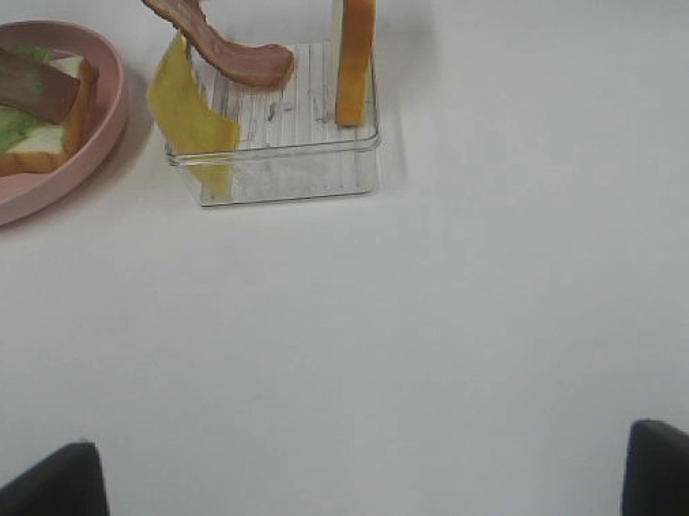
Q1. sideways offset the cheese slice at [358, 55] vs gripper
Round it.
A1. Right by 0.01 m

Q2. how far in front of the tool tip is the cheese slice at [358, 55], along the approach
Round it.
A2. 0.36 m

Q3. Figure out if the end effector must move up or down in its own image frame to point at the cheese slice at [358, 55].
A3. Up

